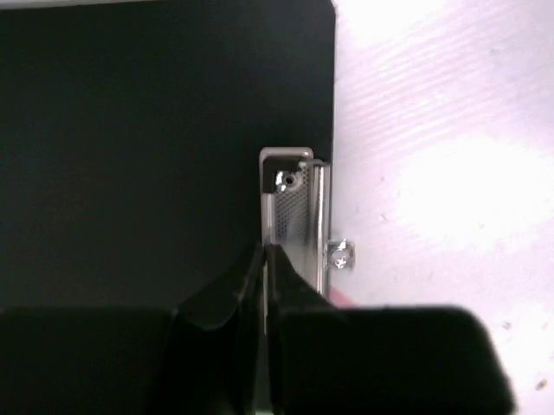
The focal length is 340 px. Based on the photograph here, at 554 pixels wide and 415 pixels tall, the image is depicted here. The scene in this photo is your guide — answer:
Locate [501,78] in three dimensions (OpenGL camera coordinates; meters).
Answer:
(0.085, 0.051, -0.127)

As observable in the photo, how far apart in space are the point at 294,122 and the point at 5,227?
155 mm

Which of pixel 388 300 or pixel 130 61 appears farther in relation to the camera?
pixel 388 300

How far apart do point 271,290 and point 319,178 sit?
0.07 metres

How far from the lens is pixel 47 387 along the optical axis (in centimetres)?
2.9

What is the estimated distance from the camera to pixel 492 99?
0.13m

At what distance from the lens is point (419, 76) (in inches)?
5.10

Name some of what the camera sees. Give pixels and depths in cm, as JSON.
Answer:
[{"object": "metal clip", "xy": [294, 207], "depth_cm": 14.8}]

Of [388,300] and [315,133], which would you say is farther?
[388,300]

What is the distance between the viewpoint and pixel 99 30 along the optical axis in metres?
0.13

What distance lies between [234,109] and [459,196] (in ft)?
0.34

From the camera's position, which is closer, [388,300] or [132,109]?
[132,109]

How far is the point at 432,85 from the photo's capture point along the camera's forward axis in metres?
0.13

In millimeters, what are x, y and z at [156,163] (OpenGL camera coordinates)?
(-54, 21, -148)

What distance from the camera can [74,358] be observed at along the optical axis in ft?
0.10

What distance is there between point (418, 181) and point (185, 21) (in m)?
0.11

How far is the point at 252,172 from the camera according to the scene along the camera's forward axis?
0.15m

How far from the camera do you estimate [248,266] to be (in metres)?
0.11
